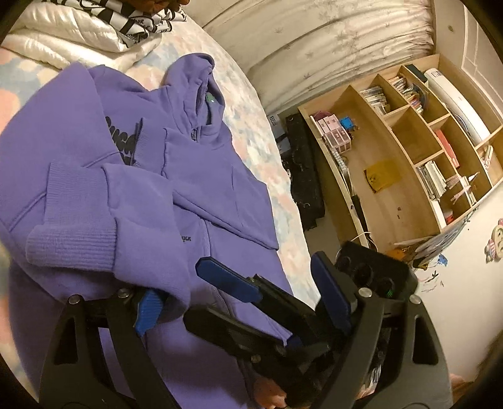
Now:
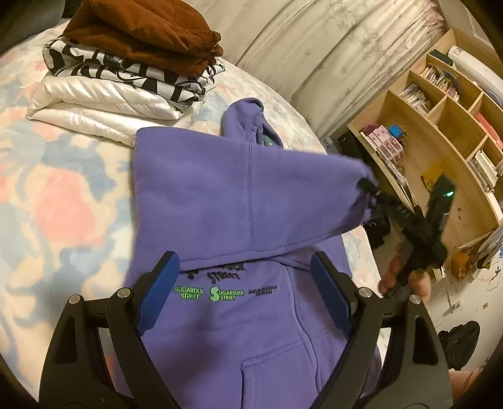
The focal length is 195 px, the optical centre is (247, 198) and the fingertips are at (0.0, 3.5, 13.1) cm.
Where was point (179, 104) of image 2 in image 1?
[127, 37]
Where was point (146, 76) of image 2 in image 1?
[105, 6]
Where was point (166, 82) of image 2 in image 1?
[122, 14]
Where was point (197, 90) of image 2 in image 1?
[148, 27]
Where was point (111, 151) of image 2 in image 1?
[50, 77]
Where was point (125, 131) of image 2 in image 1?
[68, 57]
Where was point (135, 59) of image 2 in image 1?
out of view
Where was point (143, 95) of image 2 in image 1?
[96, 23]
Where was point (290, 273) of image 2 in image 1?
[209, 229]
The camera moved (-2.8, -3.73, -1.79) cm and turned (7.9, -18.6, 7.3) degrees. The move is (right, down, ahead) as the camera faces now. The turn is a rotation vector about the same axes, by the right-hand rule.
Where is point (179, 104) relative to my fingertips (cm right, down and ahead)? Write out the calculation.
In image 1: (127, 37)
Lens distortion: too large to triangulate
Estimated depth ≈ 24.7 cm
Right of the camera ≈ -9.9 cm
Down from the camera ≈ -13.7 cm
From the fingertips = (right, down, depth) - fingertips = (-9.9, -13.7, 24.7) - (0.0, 3.5, 13.1) = (-9.9, -17.2, 11.6) cm
Is that point where the fingertips would close? no
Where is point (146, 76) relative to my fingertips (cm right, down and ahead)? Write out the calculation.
In image 1: (105, 6)
Lens distortion: too large to triangulate
Estimated depth ≈ 19.8 cm
Right of the camera ≈ -13.5 cm
Down from the camera ≈ -16.4 cm
From the fingertips = (right, down, depth) - fingertips = (-13.5, -16.4, 19.8) - (0.0, 3.5, 13.1) = (-13.5, -19.9, 6.7) cm
Is that point where the fingertips would close? no
